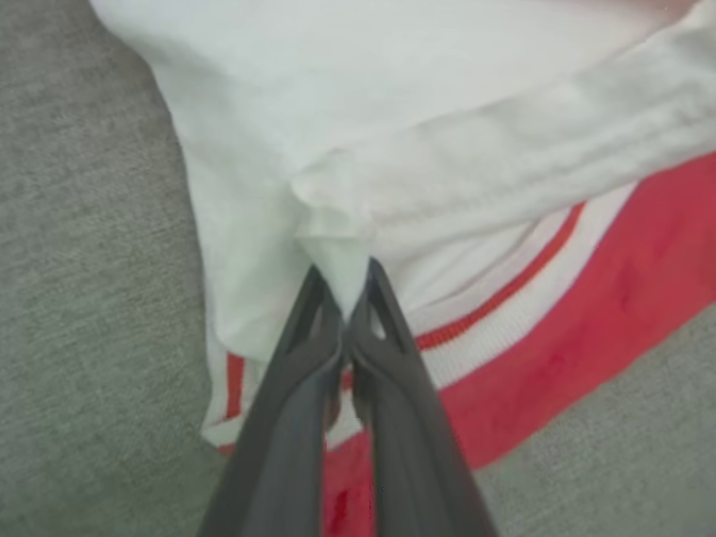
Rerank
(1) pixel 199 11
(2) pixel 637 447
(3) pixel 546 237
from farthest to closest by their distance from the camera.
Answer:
(2) pixel 637 447, (3) pixel 546 237, (1) pixel 199 11

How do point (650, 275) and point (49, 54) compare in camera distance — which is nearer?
point (49, 54)

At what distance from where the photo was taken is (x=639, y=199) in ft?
0.426

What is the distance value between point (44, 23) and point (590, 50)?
122mm

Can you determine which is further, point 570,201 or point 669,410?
point 669,410

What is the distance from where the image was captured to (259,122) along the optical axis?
102mm

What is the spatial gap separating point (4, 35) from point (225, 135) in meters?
0.052

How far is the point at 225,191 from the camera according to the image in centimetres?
10.6

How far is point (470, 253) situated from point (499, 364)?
0.028 meters

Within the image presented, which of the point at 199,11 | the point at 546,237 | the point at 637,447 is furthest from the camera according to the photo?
the point at 637,447

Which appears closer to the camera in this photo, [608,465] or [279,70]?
[279,70]

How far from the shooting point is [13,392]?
0.336 ft

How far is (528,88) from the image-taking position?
117 millimetres

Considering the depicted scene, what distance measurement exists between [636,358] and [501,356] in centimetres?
4.2

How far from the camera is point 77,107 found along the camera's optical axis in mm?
104

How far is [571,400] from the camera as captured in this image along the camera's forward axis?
135 mm

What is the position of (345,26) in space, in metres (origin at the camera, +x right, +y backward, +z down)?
(-0.003, -0.107, -0.052)

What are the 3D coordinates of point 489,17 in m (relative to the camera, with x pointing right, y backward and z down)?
(0.030, -0.116, -0.057)

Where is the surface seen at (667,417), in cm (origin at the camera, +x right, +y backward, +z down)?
(8.3, -14.4, 4.0)

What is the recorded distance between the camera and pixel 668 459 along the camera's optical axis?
14.6cm

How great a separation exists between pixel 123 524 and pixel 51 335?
0.043m

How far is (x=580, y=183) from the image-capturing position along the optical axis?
11.8cm
